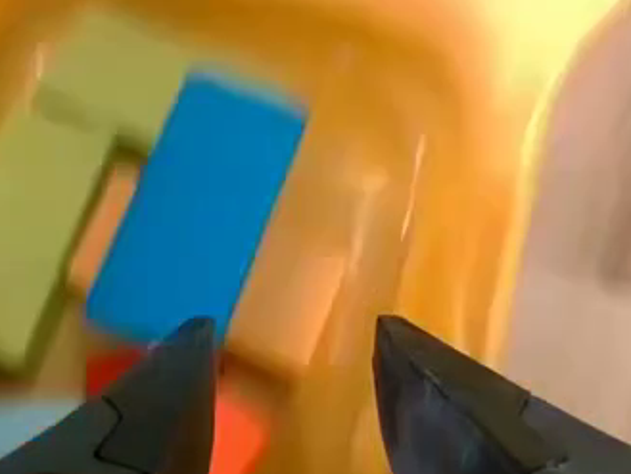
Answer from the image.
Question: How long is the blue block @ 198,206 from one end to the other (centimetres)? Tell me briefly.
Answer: The real-world length of the blue block @ 198,206 comes to approximately 6.0 centimetres.

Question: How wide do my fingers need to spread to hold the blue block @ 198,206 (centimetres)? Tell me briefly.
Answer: The blue block @ 198,206 has a width of 2.9 centimetres.

